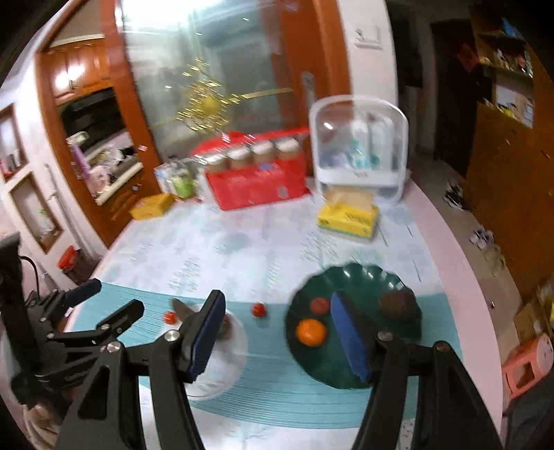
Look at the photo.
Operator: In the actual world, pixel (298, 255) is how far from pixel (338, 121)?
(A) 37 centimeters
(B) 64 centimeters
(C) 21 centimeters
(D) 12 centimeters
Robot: A
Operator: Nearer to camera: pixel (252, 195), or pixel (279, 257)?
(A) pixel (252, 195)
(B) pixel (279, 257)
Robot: B
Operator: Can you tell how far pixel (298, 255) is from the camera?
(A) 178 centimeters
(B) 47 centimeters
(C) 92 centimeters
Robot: B
